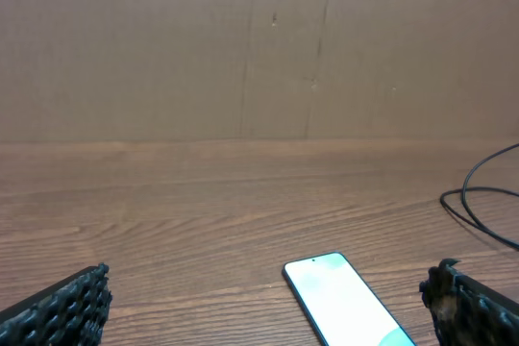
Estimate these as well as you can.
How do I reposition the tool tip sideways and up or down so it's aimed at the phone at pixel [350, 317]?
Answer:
right by 8.6 centimeters, then down by 17.6 centimeters
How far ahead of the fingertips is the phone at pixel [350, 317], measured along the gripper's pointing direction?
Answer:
13.1 centimeters
